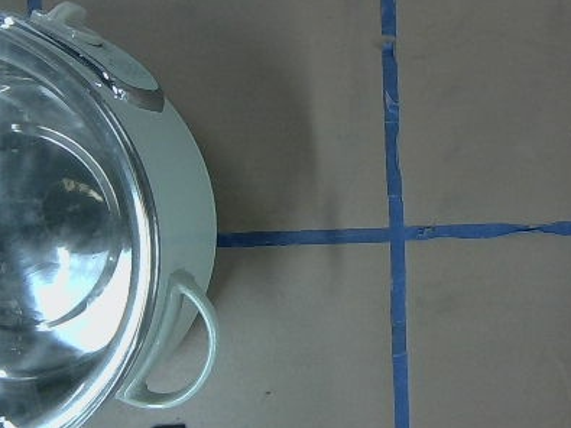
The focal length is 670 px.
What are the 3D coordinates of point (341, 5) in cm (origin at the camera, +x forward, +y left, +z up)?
(44.2, -3.8, 14.0)

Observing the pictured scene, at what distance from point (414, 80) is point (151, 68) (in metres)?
0.180

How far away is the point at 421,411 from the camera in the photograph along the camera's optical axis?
0.463 meters

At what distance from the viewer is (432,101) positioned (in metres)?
0.441

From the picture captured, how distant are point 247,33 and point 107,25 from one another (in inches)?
3.81

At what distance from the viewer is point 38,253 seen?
447 millimetres

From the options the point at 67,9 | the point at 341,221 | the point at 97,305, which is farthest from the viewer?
the point at 341,221

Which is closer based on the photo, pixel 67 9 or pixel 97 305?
pixel 67 9

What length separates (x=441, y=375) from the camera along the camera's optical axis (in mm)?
458

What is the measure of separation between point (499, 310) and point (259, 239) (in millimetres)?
171

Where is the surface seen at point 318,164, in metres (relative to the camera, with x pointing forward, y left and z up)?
(0.455, -0.023, 0.034)

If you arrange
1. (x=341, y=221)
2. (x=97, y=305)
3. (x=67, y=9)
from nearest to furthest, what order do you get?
1. (x=67, y=9)
2. (x=97, y=305)
3. (x=341, y=221)

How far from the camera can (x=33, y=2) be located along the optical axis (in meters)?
0.470

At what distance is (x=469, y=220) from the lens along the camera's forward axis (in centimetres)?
44.5

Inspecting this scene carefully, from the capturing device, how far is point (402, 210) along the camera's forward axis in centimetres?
45.1

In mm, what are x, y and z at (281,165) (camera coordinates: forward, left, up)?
(459, 3, 33)

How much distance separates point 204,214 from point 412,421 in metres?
0.203

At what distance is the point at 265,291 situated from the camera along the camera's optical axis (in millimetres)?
469

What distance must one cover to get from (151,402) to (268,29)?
0.250 meters

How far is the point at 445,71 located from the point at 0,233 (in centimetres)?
31.0

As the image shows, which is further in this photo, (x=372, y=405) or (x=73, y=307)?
(x=372, y=405)

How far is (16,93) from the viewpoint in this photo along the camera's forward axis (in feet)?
1.357

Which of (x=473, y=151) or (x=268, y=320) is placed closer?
(x=473, y=151)
